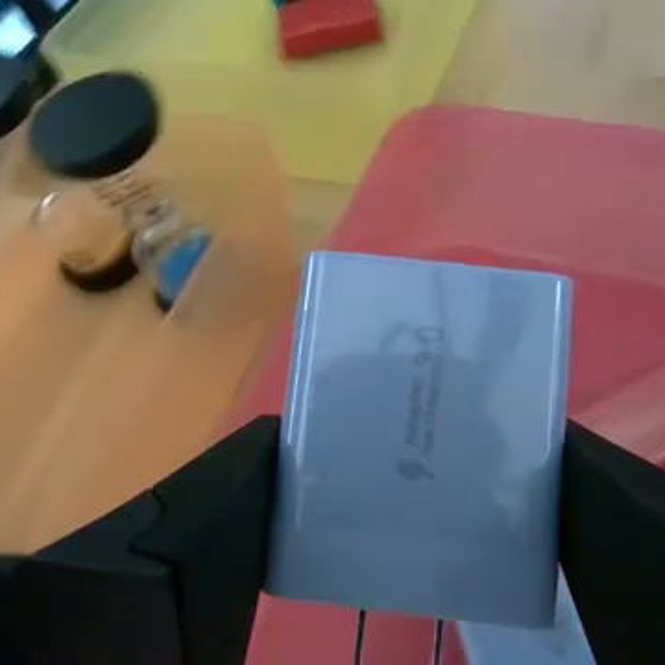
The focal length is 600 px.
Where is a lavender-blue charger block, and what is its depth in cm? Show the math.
Pixel: (423, 440)
Edges: (409, 612), (444, 263)
Span in the image = √((444 - 409)² + (612 - 263)²) = 351 px
True span ≈ 5.3 cm
Distance = focal length · true span / span in the image = 600 · 5.3 / 351 = 9.1 cm
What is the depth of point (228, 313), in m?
0.27
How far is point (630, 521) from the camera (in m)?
0.07
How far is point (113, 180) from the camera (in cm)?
19.6
